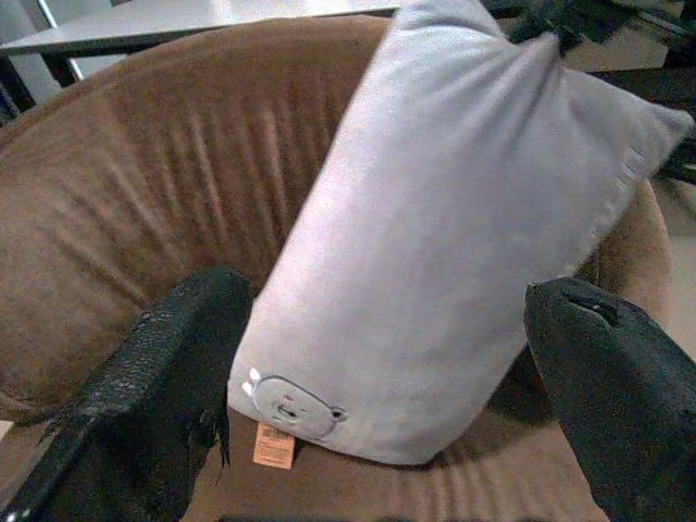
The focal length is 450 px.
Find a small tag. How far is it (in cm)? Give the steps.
Position in the image: (273, 445)
Opposite edges: (254, 442), (294, 451)
Size in pixels = √((294 - 254)² + (451 - 442)²) = 41 px
Real size ≈ 4.5 cm
Distance from the camera = focal length · real size / size in pixels = 450 · 4.5 / 41 = 49.4 cm
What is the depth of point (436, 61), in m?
0.33
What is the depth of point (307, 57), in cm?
58.1
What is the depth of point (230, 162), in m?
0.60
